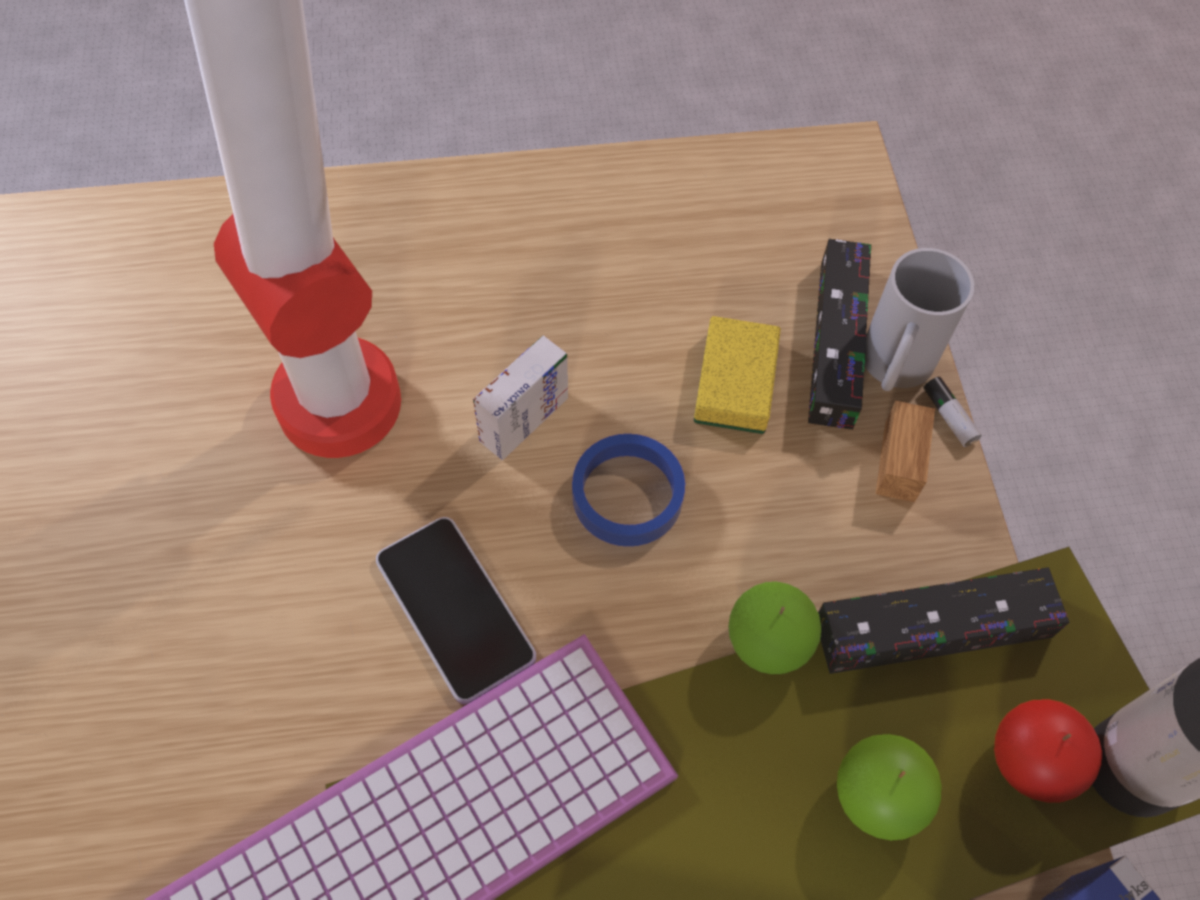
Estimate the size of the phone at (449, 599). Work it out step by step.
Actual size ≈ 14.6 cm
Edges: (410, 534), (500, 683)
Size in the image = √((500 − 410)² + (683 − 534)²) = 174 px
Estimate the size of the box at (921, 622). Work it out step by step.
Actual size ≈ 18.9 cm
Edges: (820, 639), (1060, 600)
Size in the image = √((1060 − 820)² + (639 − 600)²) = 243 px
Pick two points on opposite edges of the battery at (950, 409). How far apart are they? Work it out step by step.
Actual size ≈ 6.7 cm
Edges: (930, 380), (973, 442)
Size in the image = √((973 − 930)² + (442 − 380)²) = 75 px
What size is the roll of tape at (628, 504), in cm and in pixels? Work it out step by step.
Actual size ≈ 9.9 cm
Edges: (628, 433), (628, 546)
Size in the image = 546 − 433 = 113 px
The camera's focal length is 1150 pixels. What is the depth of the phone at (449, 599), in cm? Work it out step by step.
Depth = focal length × actual size / size in the image = 1150 × 14.6 / 174 = 96.5 cm
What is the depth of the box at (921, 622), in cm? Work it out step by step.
Depth = focal length × actual size / size in the image = 1150 × 18.9 / 243 = 89.4 cm
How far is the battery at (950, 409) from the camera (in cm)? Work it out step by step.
Depth = focal length × actual size / size in the image = 1150 × 6.7 / 75 = 102.7 cm
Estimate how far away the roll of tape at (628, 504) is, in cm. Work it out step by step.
Depth = focal length × actual size / size in the image = 1150 × 9.9 / 113 = 100.8 cm
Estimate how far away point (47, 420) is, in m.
1.00
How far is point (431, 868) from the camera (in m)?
0.82
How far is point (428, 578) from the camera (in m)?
0.93
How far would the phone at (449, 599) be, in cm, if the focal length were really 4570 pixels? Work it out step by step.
Depth = focal length × actual size / size in the image = 4570 × 14.6 / 174 = 383.5 cm
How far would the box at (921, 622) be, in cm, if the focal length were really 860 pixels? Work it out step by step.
Depth = focal length × actual size / size in the image = 860 × 18.9 / 243 = 66.9 cm
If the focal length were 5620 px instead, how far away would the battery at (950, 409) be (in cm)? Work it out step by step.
Depth = focal length × actual size / size in the image = 5620 × 6.7 / 75 = 502.1 cm
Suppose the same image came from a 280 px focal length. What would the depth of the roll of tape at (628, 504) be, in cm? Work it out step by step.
Depth = focal length × actual size / size in the image = 280 × 9.9 / 113 = 24.5 cm
